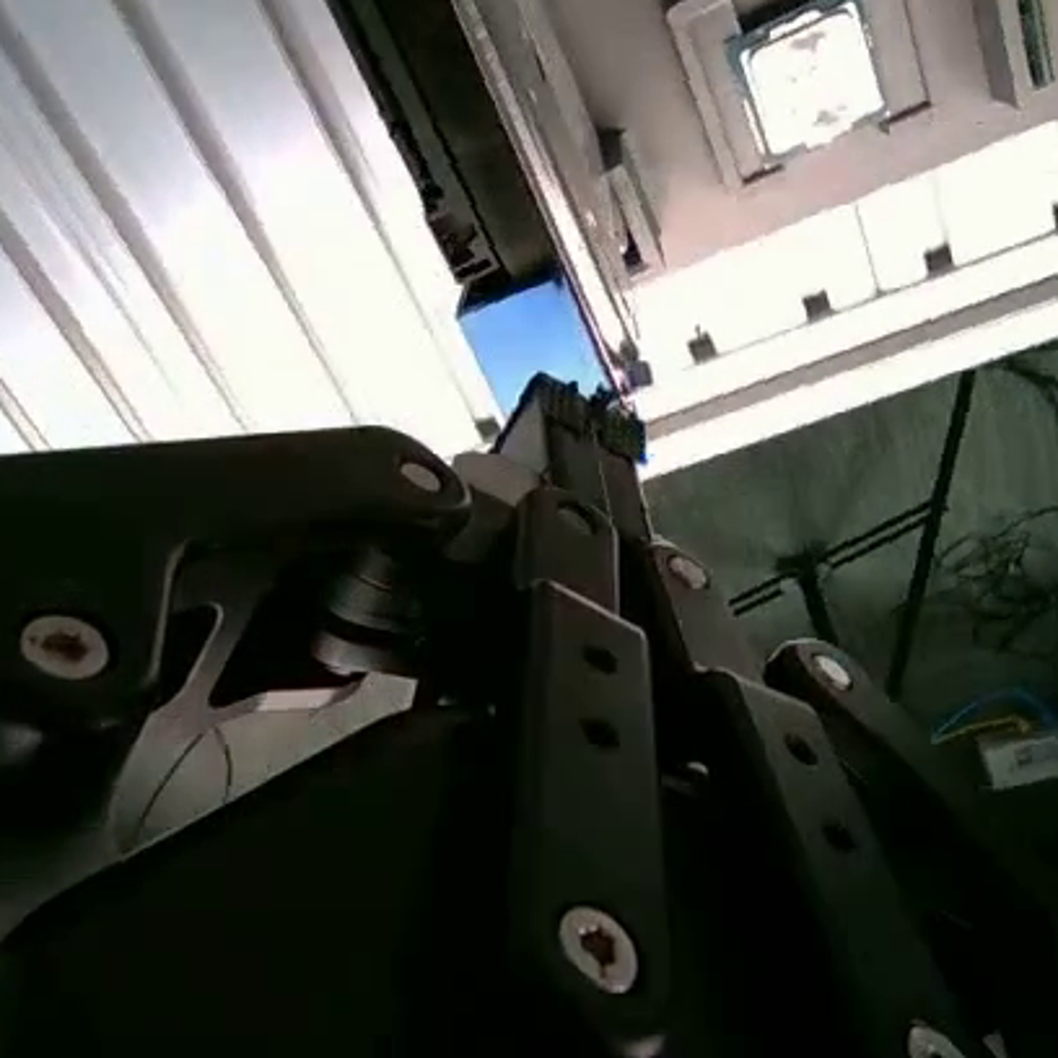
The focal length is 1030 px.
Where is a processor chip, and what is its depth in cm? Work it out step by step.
Position in the image: (807, 63)
Endpoints: (793, 16), (828, 141)
Apparent size = sqrt((828 - 793)**2 + (141 - 16)**2) = 130 px
Real size ~ 3.5 cm
Depth = focal length * real size / apparent size = 1030 * 3.5 / 130 = 27.7 cm
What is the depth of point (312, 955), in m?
0.064
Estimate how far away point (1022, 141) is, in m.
0.306
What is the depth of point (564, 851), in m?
0.070
